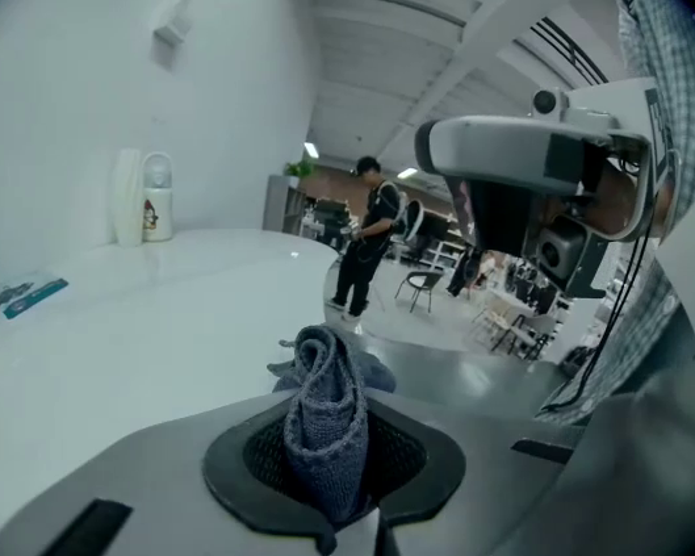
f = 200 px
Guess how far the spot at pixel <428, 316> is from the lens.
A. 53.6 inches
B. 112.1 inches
B
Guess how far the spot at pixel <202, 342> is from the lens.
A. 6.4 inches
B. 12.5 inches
A
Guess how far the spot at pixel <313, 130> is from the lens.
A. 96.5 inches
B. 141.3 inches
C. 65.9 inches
B
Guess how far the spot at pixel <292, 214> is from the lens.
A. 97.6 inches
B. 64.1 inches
B
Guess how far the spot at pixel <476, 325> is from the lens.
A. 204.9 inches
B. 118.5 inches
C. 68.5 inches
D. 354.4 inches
B
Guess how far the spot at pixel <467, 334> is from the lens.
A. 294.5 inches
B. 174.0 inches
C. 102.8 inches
C
